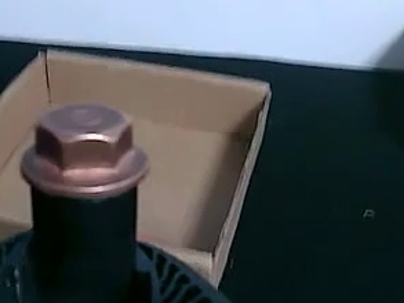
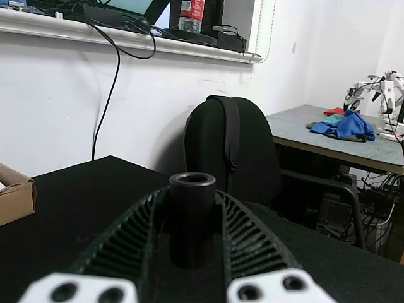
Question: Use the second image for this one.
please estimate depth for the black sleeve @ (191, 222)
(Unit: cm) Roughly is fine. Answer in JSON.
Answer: {"value_cm": 12}

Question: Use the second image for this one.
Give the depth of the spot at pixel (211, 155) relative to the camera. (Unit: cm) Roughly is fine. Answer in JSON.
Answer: {"value_cm": 83}

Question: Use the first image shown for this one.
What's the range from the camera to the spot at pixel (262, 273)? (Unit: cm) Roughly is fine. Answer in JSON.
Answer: {"value_cm": 34}

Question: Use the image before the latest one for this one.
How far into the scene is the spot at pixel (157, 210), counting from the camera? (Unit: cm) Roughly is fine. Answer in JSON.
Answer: {"value_cm": 36}

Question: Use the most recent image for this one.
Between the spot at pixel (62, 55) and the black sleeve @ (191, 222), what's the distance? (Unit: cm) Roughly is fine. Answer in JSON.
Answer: {"value_cm": 52}

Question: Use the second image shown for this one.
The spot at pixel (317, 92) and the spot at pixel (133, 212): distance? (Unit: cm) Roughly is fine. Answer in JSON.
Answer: {"value_cm": 229}

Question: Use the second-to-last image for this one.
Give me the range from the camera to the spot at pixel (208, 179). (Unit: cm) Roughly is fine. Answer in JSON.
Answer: {"value_cm": 39}

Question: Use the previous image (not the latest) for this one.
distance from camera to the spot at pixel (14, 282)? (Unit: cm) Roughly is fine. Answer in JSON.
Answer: {"value_cm": 11}

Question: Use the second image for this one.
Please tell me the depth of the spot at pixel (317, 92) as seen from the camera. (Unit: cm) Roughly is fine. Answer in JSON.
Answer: {"value_cm": 216}

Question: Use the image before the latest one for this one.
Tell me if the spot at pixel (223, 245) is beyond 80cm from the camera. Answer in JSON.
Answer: {"value": false}

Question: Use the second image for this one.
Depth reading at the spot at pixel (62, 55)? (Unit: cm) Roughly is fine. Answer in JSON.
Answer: {"value_cm": 53}

